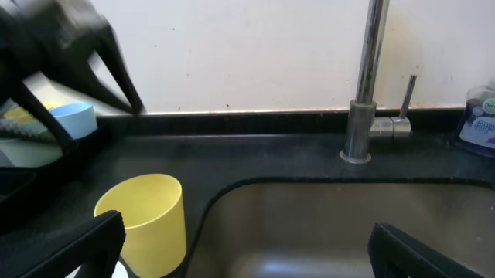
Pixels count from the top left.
> Consider the yellow cup seen at <145, 197>. Is the faucet seen at <366, 127> to its right or its left in the image?
right
> Toward the yellow cup seen at <145, 197> in the image: is the faucet seen at <366, 127> moved up or down?
down
